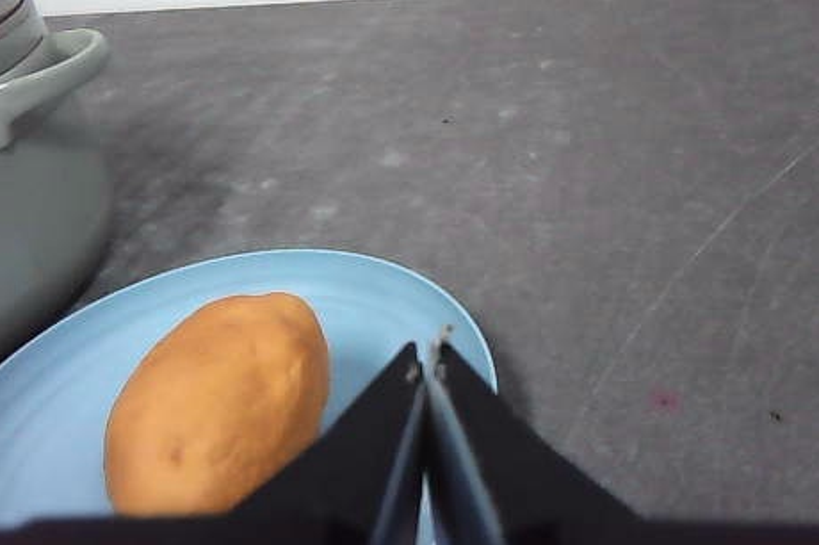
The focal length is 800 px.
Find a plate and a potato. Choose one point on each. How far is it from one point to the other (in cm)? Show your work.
Plate: pixel (24, 426), depth ≈ 30.6 cm
Potato: pixel (221, 398), depth ≈ 24.1 cm
Difference across the image ≈ 9.5 cm
Depth difference = 30.6 - 24.1 = 6.5 cm
Straight-line distance = √(difference across the image² + depth difference²) = √(9.5² + 6.5²) = 11.5 cm
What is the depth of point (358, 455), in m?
0.09
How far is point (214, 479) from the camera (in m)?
0.23
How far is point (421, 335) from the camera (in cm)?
32.5
